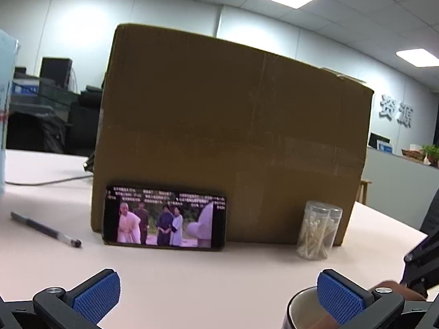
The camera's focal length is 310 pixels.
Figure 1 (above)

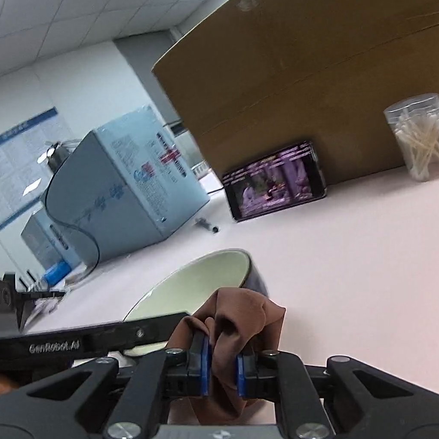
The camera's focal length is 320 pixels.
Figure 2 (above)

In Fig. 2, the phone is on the right.
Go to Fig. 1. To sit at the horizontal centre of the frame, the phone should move right.
